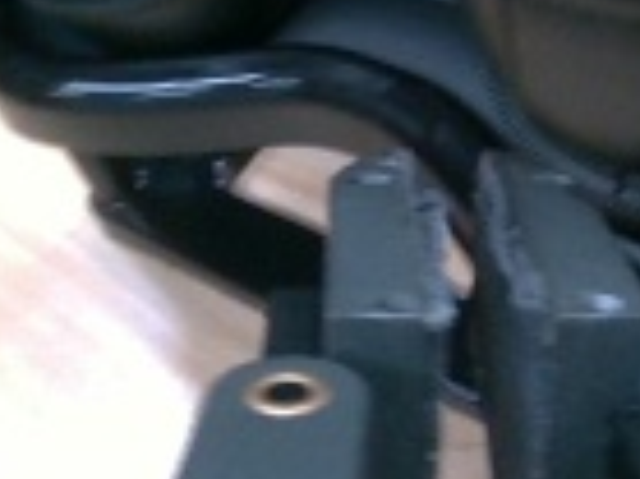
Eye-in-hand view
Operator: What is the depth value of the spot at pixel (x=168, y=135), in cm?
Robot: 23.0
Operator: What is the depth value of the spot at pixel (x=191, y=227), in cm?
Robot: 33.0
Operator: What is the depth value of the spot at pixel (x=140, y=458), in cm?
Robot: 30.0
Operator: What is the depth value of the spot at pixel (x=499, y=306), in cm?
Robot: 8.9
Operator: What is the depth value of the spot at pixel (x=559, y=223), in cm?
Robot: 9.3
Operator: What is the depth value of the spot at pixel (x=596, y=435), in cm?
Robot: 7.9
